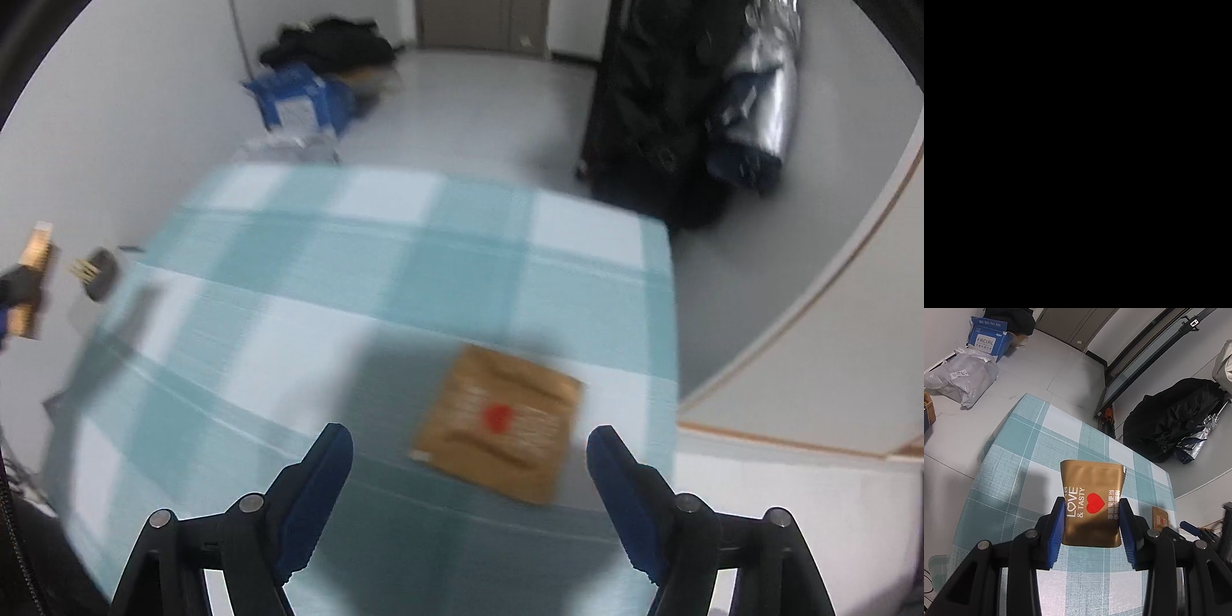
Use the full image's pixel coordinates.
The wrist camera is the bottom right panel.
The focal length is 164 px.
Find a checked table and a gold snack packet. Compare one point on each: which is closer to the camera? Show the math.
Checked table: at (1027, 452), depth ≈ 22.2 cm
Gold snack packet: at (1092, 494), depth ≈ 10.8 cm
Compare the depths: 10.8 < 22.2
Answer: gold snack packet
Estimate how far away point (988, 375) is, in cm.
63.9
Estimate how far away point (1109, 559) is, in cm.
21.3
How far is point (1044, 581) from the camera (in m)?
0.15
